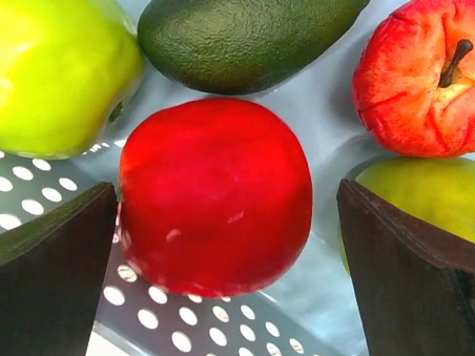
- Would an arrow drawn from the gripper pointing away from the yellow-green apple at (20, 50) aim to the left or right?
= right
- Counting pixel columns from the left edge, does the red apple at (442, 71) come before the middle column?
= no
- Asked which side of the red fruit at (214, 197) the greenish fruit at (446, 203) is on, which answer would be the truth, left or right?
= right
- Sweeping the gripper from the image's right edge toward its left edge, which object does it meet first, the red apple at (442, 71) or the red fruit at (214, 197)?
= the red apple
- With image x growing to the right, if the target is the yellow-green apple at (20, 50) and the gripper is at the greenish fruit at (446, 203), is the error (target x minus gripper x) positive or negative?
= negative
